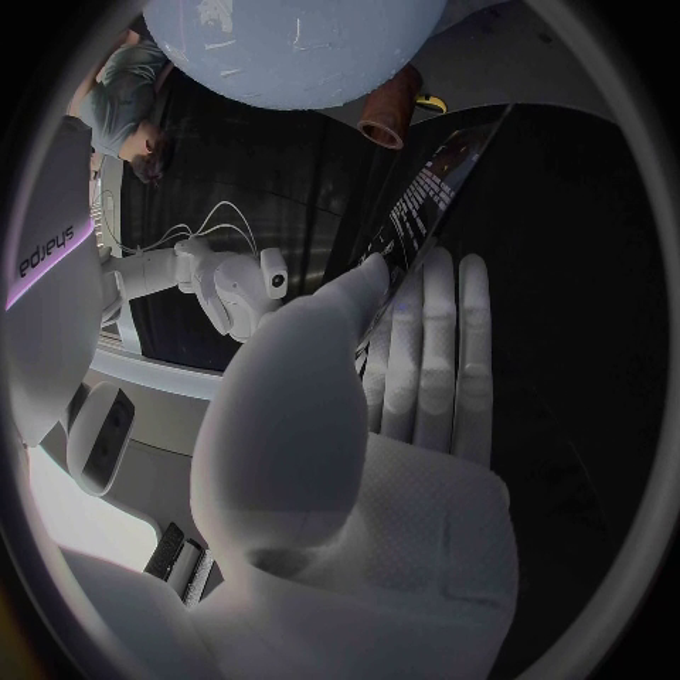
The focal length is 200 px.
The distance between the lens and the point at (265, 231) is 102.5 centimetres.
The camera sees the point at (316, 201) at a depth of 99.7 centimetres.
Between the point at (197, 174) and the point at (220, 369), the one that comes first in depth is the point at (197, 174).
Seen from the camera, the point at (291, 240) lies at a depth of 108.9 centimetres.
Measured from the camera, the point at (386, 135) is 26.8 centimetres away.
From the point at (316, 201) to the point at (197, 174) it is 70.7 centimetres.
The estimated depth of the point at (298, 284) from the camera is 125.9 centimetres.
